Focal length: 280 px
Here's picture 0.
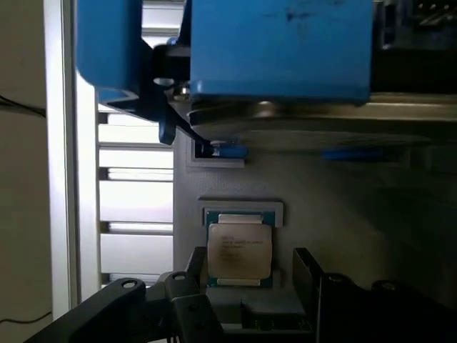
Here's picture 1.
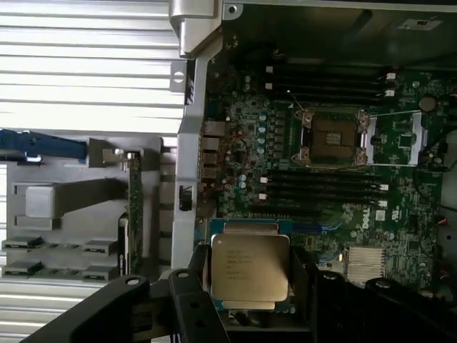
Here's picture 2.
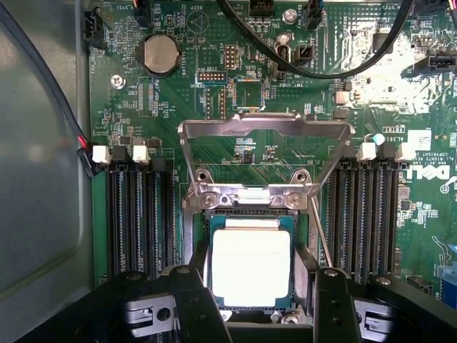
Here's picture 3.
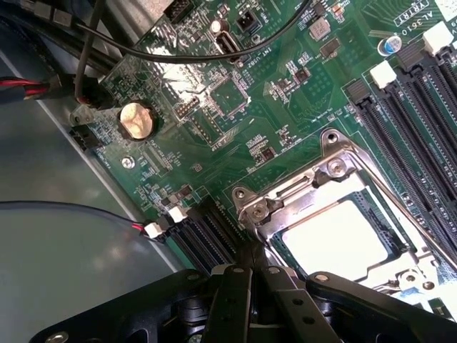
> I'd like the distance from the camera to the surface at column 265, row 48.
0.131m
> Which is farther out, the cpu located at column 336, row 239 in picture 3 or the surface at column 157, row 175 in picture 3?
the surface at column 157, row 175 in picture 3
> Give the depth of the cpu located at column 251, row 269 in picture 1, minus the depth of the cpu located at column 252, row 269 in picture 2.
-0.021m
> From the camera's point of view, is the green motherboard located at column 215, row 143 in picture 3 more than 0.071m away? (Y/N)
Y
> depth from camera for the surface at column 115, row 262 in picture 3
0.150m
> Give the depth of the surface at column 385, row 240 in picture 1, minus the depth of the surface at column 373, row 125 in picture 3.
0.238m
